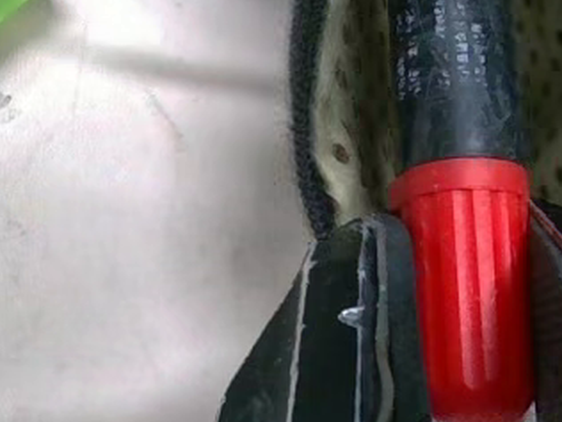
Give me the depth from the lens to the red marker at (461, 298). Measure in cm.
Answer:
8.5 centimeters
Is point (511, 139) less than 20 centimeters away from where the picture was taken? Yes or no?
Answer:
Yes
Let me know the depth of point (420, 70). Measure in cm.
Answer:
9.6 centimeters
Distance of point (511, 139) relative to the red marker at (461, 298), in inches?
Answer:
0.9 inches
